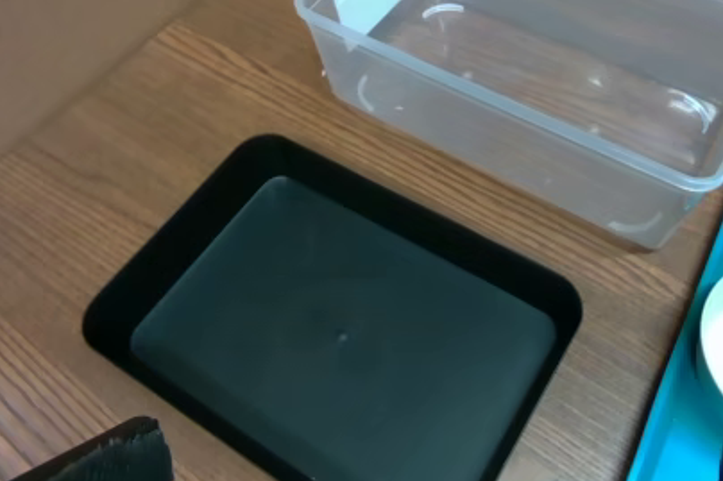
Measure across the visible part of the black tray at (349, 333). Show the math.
Actual span ~ 27.2 cm
Opposite edges: (148, 243), (516, 439)
Span in pixels = sqrt((516 - 148)**2 + (439 - 243)**2) = 417 px
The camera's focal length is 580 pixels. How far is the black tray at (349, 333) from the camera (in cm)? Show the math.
Distance from the camera = focal length * actual span / span in pixels = 580 * 27.2 / 417 = 37.8 cm
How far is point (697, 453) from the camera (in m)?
0.344
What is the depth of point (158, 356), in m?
0.388
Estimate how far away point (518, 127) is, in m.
0.376
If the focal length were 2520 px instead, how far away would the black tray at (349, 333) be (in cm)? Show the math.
Distance from the camera = focal length * actual span / span in pixels = 2520 * 27.2 / 417 = 164.4 cm
